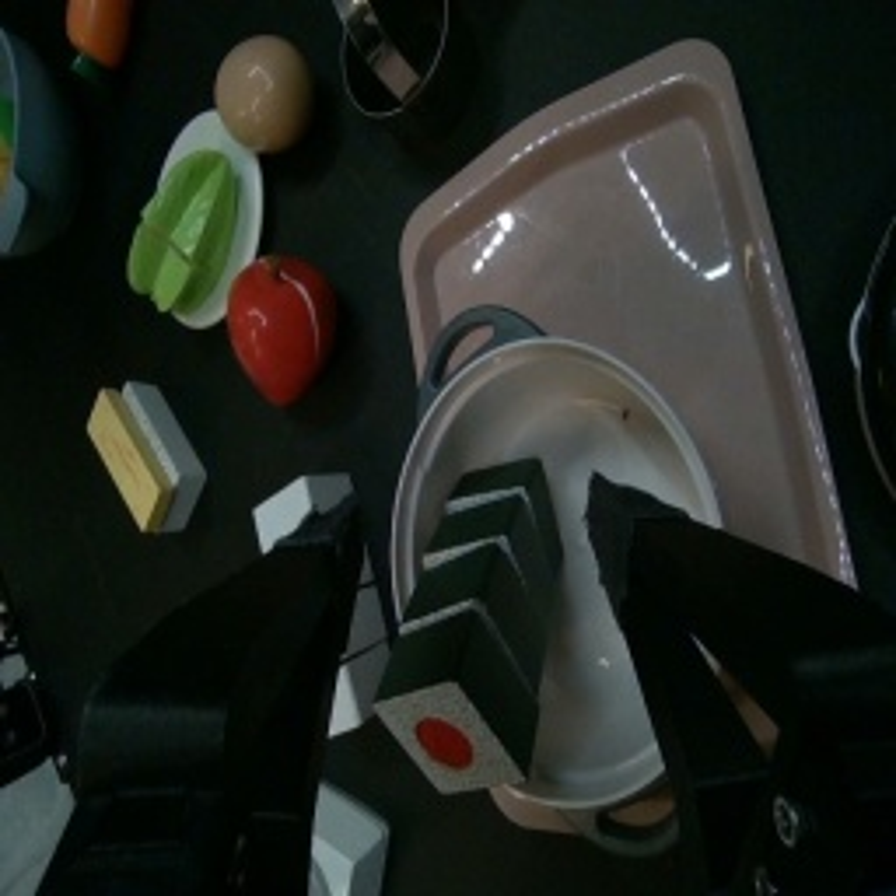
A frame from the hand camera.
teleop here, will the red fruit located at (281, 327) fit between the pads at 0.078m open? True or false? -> true
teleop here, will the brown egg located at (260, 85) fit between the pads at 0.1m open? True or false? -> true
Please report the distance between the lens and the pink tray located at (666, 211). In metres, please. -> 0.224
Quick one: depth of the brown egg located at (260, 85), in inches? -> 11.2
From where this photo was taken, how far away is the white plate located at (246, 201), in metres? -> 0.326
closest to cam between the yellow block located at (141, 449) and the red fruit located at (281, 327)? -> red fruit
